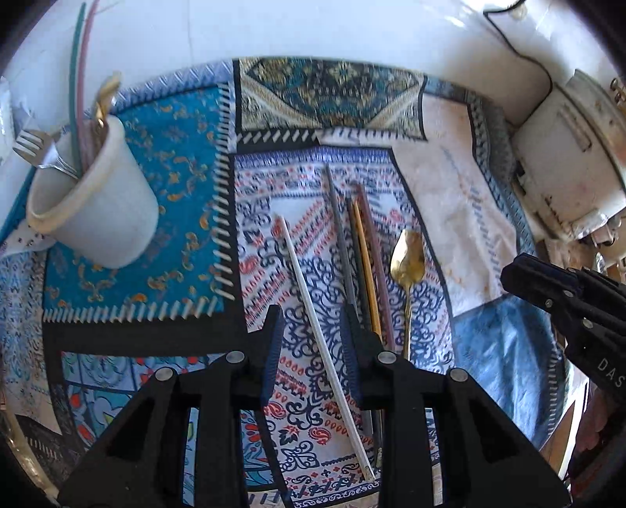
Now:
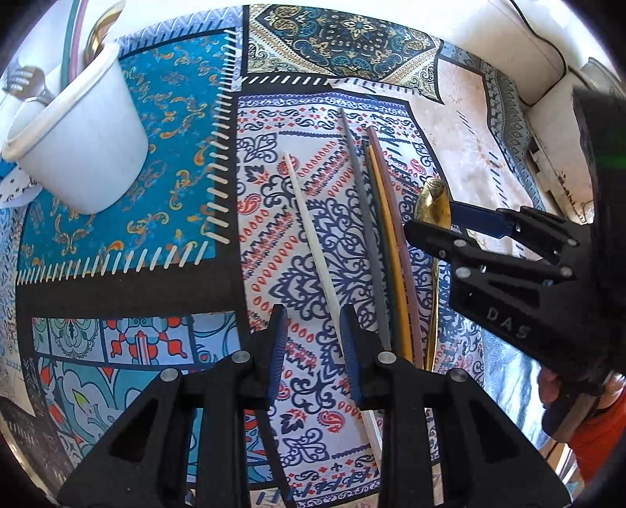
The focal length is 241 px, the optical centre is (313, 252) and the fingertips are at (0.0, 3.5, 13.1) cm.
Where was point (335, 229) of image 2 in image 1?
[320, 283]
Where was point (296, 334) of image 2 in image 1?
[289, 368]
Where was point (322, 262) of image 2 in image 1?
[309, 312]
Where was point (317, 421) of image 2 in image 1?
[308, 435]
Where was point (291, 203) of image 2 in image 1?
[283, 263]
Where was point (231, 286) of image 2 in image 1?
[237, 333]
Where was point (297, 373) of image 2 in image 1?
[291, 398]
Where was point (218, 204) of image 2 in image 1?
[223, 265]
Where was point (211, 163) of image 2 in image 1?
[215, 227]
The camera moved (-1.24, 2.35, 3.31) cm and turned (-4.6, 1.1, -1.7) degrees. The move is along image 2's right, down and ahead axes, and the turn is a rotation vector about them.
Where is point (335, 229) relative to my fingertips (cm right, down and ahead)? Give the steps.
Match in image 1: (320, 283)
Lens distortion: small
Without the rotation = (320, 283) rotated by (4.6, -1.1, 1.7) degrees = (315, 264)
Disparity in y = 264 − 229 = 35 px
Pixels from centre = 264 − 252 = 12 px
Depth = (focal length × move down − pixels from centre × move ahead) / disparity = (241 × 2.35 − 12 × 3.31) / 35 = (566.35 − 39.72) / 35 = 526.63 / 35 = 15.0 cm
Right of the camera = (x − centre x) × depth / focal length = (335 − 313) × 15.0 / 241 = 1.4 cm
Down from the camera = (y − centre y) × depth / focal length = (229 − 252) × 15.0 / 241 = -1.4 cm
From the fingertips = (right, down, depth) − fingertips = (1.4, -1.4, 15.0) − (0.0, 3.5, 13.1) = (1.4, -4.9, 1.9) cm
Is that point where the fingertips would close? no
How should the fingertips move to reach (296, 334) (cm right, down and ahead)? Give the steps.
Match in image 1: (289, 368)
Lens distortion: too large to triangulate
Depth ≈ 12.6 cm
Right of the camera ≈ -0.9 cm
Down from the camera ≈ 4.5 cm
From the fingertips = (right, down, depth) − fingertips = (-0.9, 4.5, 12.6) − (0.0, 3.5, 13.1) = (-0.9, 1.0, -0.5) cm
Is that point where the fingertips would close? yes
